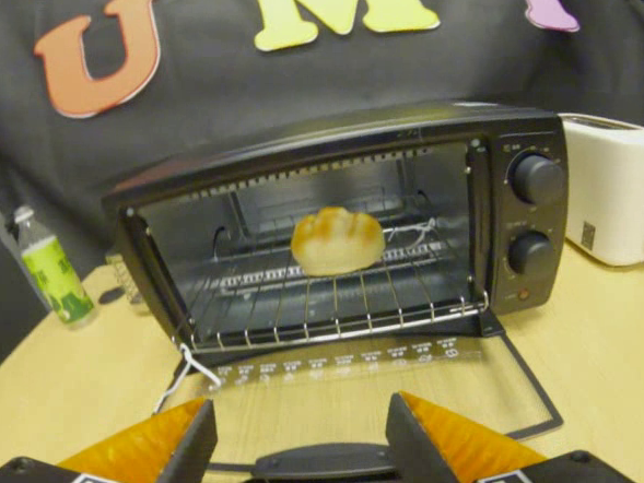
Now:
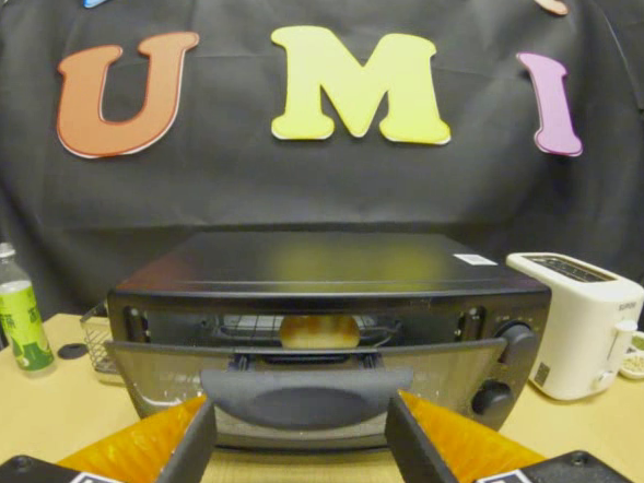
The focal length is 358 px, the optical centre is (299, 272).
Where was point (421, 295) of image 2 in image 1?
[411, 127]
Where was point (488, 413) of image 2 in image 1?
[528, 270]
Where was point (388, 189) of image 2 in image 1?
[390, 78]
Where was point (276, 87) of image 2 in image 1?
[249, 9]
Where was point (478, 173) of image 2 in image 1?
[477, 49]
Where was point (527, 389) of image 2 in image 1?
[570, 250]
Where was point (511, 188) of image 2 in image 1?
[516, 61]
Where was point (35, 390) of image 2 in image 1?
[79, 340]
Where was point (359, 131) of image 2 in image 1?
[344, 29]
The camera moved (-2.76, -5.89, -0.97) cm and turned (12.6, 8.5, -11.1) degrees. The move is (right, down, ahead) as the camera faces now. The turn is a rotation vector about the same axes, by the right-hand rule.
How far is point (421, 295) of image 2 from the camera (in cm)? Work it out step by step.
In image 1: (411, 127)
Lens distortion: too large to triangulate
Depth ≈ 22.0 cm
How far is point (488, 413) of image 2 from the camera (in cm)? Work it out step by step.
In image 1: (528, 270)
Lens distortion: too large to triangulate
Depth ≈ 24.4 cm
